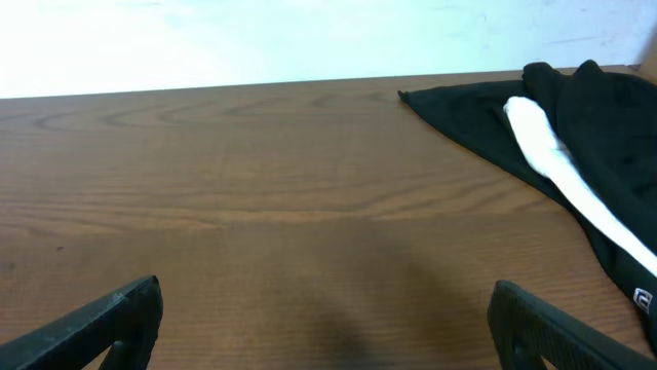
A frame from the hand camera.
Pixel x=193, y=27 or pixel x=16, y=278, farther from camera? Pixel x=193, y=27.
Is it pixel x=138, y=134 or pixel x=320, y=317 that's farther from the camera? Pixel x=138, y=134.
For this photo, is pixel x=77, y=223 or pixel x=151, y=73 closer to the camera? Pixel x=77, y=223.
